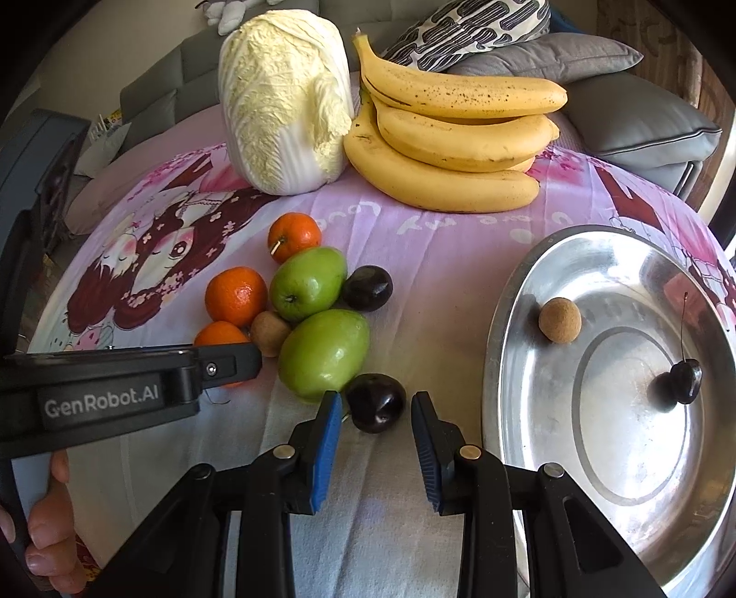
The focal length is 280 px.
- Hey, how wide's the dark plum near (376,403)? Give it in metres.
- Around 0.027m across.
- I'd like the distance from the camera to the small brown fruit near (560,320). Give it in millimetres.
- It's roughly 125mm from the lens.
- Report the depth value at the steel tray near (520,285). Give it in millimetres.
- The steel tray near (520,285) sits about 123mm away.
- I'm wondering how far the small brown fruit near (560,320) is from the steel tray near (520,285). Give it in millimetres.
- About 32mm.
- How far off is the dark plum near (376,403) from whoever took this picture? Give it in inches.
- I'd say 4.7in.
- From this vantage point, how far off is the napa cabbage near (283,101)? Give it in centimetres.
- Its depth is about 13.9cm.
